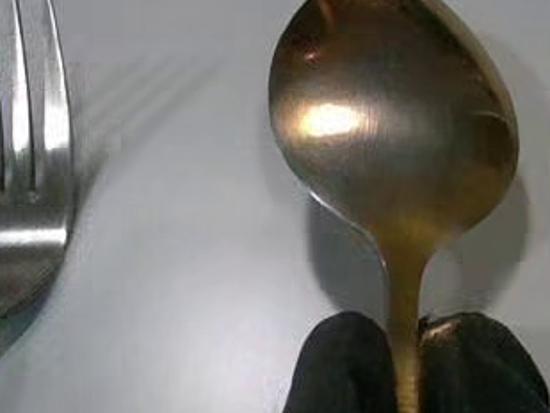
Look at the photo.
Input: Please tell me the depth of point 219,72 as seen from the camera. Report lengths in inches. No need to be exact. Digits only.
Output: 6
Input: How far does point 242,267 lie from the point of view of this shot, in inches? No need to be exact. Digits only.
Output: 5
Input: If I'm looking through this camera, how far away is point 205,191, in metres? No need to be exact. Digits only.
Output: 0.14
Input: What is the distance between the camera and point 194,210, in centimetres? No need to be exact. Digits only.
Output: 13
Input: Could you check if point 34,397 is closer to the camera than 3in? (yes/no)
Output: No.
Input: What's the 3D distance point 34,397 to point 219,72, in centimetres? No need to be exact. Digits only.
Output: 7
